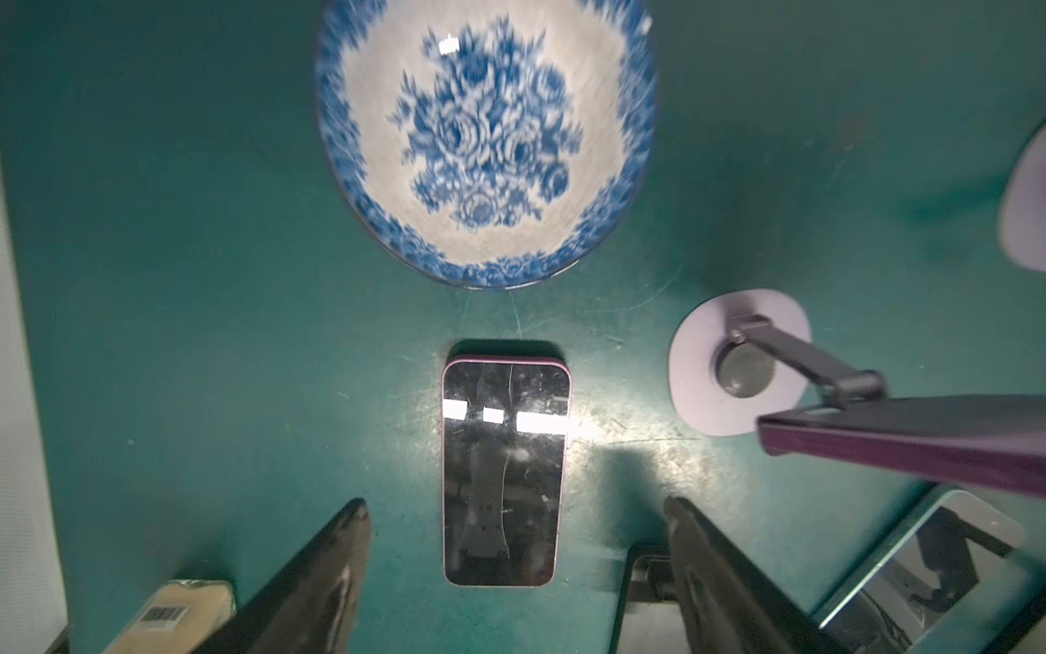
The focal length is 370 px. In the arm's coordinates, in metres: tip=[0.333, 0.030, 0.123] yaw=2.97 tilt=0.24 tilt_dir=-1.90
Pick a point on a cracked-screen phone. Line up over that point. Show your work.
Cracked-screen phone: at (506, 398)
Going straight down, the gripper lands at: (510, 366)
Offset right in the picture ≈ -0.002 m
Offset up in the picture ≈ -0.018 m
Picture right, in the arm's axes = (cos(yaw), sin(yaw)) = (cos(2.97), sin(2.97)) = (-0.985, 0.171)
Picture up, in the arm's axes = (-sin(yaw), cos(yaw)) = (-0.171, -0.985)
Move = offset right × picture right + offset up × picture up = -0.002 × (-0.985, 0.171) + (-0.018) × (-0.171, -0.985) = (0.005, 0.017) m
Target = tip + move = (0.333, 0.030) + (0.005, 0.017) = (0.338, 0.047) m
Length of the move = √(0.005² + 0.017²) = 0.018 m
Lined up before the move (within 0.02 m)? 0.018 < 0.02, so yes
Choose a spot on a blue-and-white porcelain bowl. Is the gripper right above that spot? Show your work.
Blue-and-white porcelain bowl: at (488, 107)
Going straight down, the gripper lands at: (510, 366)
Offset right in the picture ≈ -0.010 m
Offset up in the picture ≈ 0.120 m
Picture right, in the arm's axes = (cos(yaw), sin(yaw)) = (cos(2.97), sin(2.97)) = (-0.985, 0.171)
Picture up, in the arm's axes = (-sin(yaw), cos(yaw)) = (-0.171, -0.985)
Move = offset right × picture right + offset up × picture up = -0.010 × (-0.985, 0.171) + 0.120 × (-0.171, -0.985) = (-0.011, -0.120) m
Target = tip + move = (0.333, 0.030) + (-0.011, -0.120) = (0.322, -0.090) m
Length of the move = √((-0.011)² + (-0.120)²) = 0.121 m
Lined up (within 0.02 m)? 0.121 ≥ 0.02, so no
